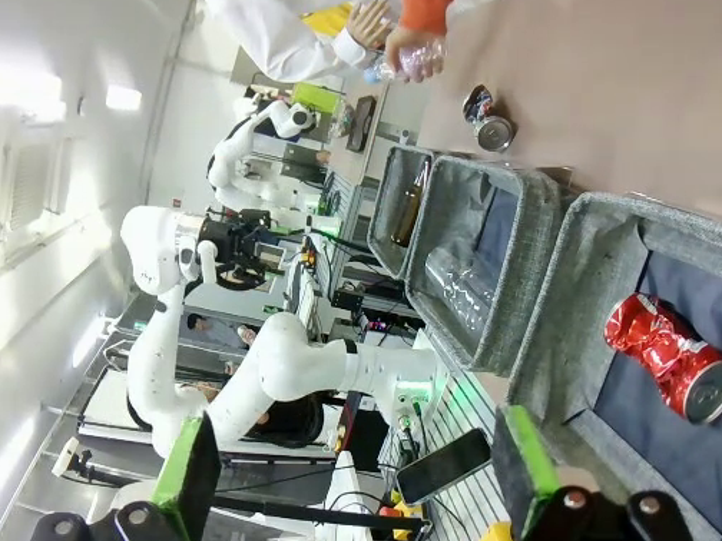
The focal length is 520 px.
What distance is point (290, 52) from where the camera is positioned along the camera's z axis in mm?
1197

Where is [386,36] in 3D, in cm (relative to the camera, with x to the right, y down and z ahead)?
(6.2, -55.3, 114.0)

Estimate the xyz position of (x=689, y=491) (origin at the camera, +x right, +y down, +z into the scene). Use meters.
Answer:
(0.251, 0.164, 0.310)

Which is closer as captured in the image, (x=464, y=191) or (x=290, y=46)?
(x=464, y=191)

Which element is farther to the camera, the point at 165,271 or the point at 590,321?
the point at 165,271

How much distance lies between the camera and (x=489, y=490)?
2.749ft

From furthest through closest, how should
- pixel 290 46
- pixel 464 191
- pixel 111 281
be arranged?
pixel 111 281
pixel 290 46
pixel 464 191

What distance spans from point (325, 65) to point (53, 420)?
382.1 centimetres

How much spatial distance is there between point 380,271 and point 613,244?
237.8 centimetres

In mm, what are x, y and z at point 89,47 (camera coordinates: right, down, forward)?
(-2011, -1690, 3260)

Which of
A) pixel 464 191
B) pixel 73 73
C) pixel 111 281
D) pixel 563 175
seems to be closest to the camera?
pixel 563 175

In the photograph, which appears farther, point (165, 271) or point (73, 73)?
point (73, 73)

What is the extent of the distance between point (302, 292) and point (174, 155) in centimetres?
343.8

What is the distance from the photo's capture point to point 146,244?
3.240 feet

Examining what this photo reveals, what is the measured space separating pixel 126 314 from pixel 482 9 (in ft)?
17.569

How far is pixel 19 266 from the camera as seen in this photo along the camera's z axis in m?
2.806

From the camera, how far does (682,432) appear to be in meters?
0.338

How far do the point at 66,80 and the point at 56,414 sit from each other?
8.690ft

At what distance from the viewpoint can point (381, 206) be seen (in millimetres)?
1090

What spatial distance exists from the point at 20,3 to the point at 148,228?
95.52 inches

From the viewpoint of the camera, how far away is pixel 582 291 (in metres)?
0.461

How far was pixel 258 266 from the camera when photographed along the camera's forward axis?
40.54 inches

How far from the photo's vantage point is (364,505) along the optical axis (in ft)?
4.302
